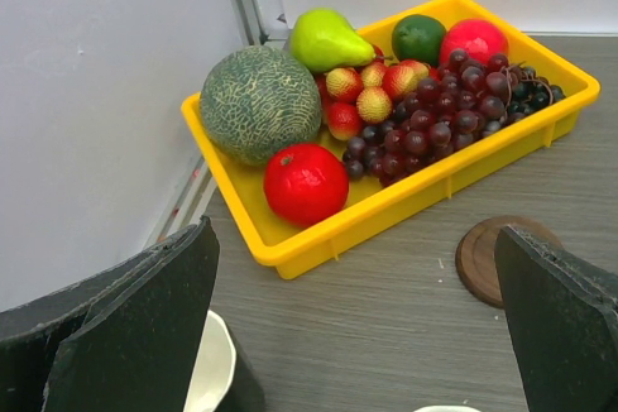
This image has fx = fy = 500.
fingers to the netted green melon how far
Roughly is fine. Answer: 326 mm
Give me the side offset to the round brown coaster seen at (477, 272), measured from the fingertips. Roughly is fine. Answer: 94 mm to the right
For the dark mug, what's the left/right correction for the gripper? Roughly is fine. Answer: 79 mm to the left
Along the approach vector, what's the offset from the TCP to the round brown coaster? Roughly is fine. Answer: 123 mm
